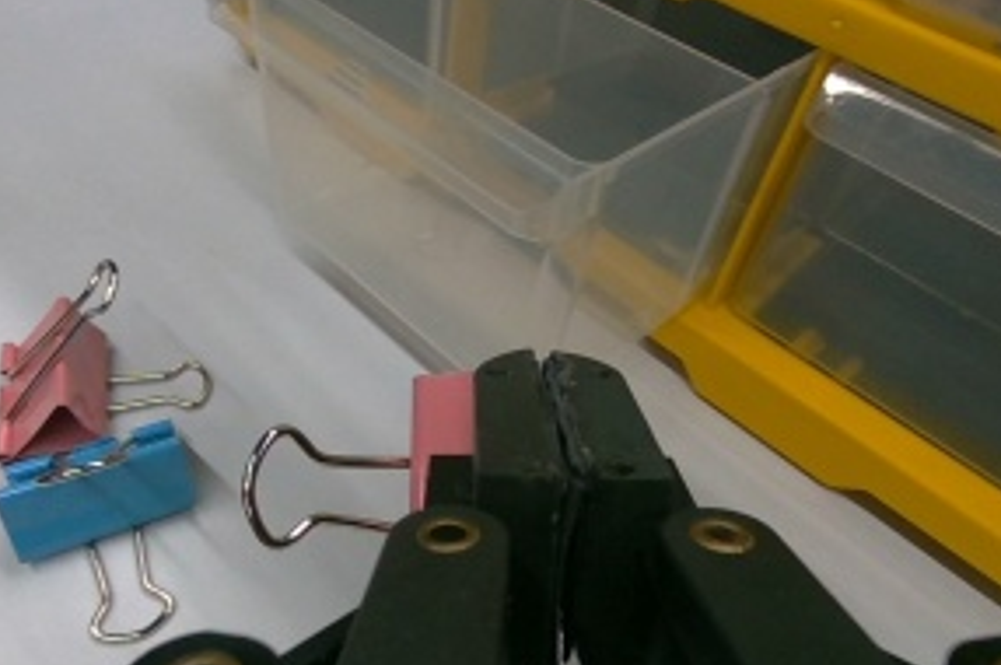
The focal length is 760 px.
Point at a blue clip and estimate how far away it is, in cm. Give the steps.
Location: (78, 495)
Endpoints: (81, 446), (108, 533)
Apparent size = sqrt((108 - 81)^2 + (533 - 446)^2) = 91 px
True size ≈ 2.3 cm
Distance from the camera = focal length * true size / apparent size = 760 * 2.3 / 91 = 19.2 cm
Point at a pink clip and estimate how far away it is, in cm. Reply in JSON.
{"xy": [439, 390], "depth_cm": 11.2}
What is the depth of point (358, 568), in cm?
19.1
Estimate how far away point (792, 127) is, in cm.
18.9
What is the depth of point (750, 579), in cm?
6.6
